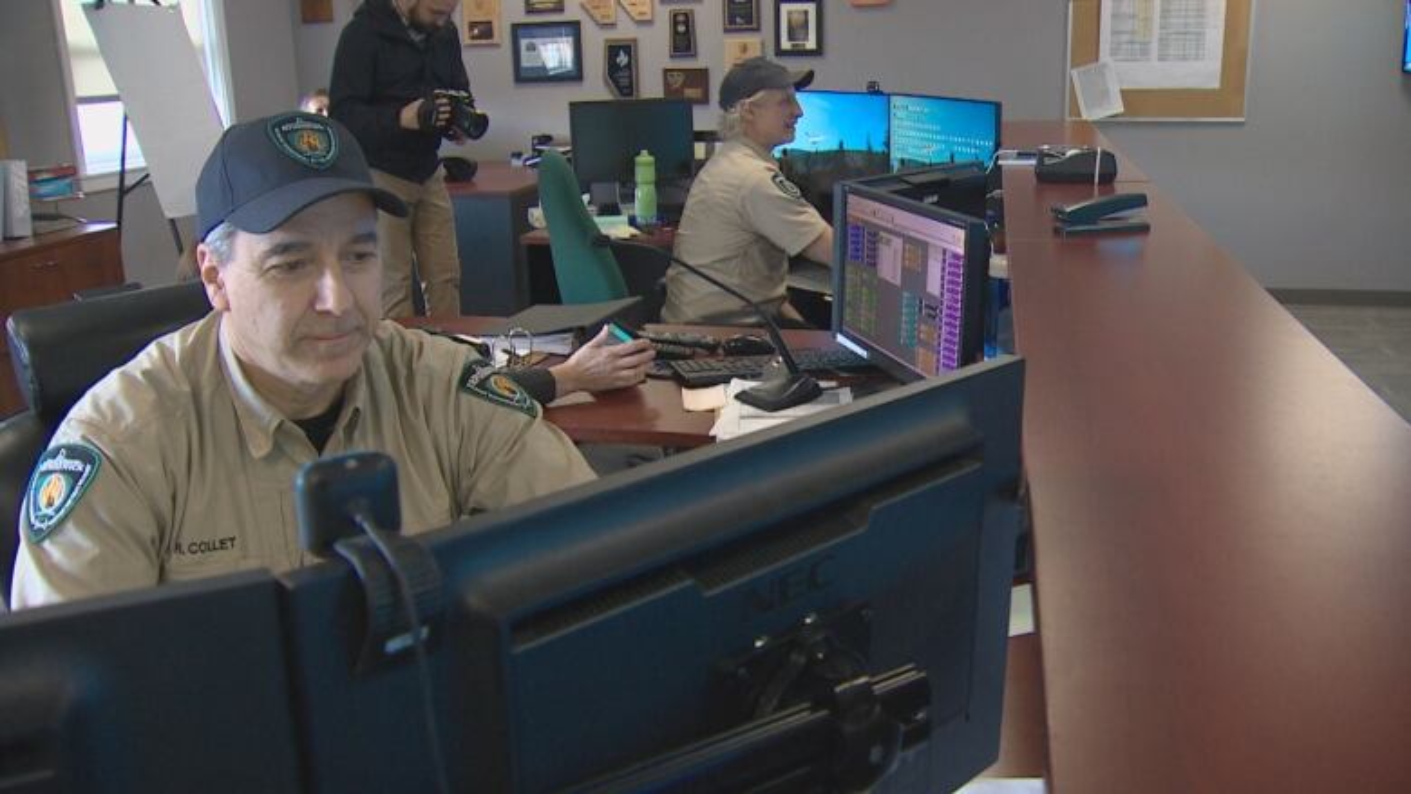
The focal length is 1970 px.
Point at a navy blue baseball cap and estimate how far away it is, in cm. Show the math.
Location: (281, 172)
Endpoints: (196, 187), (366, 160)
Size in pixels = √((366 − 196)² + (187 − 160)²) = 172 px
Actual size ≈ 22.3 cm
Depth = focal length × actual size / size in pixels = 1970 × 22.3 / 172 = 255.4 cm
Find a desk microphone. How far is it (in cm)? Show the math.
Location: (766, 389)
Endpoints: (594, 236), (811, 400)
Size in pixels = √((811 − 594)² + (400 − 236)²) = 272 px
Actual size ≈ 48.4 cm
Depth = focal length × actual size / size in pixels = 1970 × 48.4 / 272 = 350.5 cm
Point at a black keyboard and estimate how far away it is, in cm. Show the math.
Location: (758, 364)
Endpoints: (677, 373), (865, 359)
Size in pixels = √((865 − 677)² + (373 − 359)²) = 189 px
Actual size ≈ 35.6 cm
Depth = focal length × actual size / size in pixels = 1970 × 35.6 / 189 = 371.1 cm
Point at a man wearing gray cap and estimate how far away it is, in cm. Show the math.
Location: (272, 389)
Endpoints: (11, 590), (402, 210)
Size in pixels = √((402 − 11)² + (590 − 210)²) = 545 px
Actual size ≈ 71.6 cm
Depth = focal length × actual size / size in pixels = 1970 × 71.6 / 545 = 258.8 cm
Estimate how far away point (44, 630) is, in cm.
168.8
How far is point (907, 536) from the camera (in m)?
1.965
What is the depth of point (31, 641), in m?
1.686
